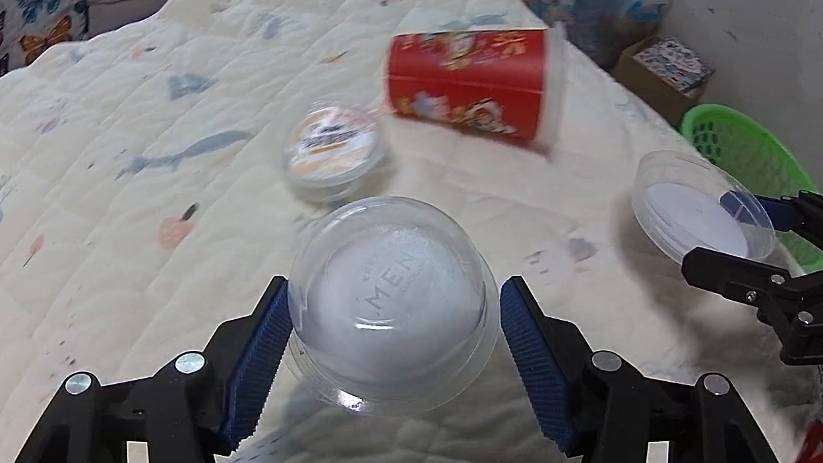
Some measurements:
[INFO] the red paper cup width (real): 6.4 cm.
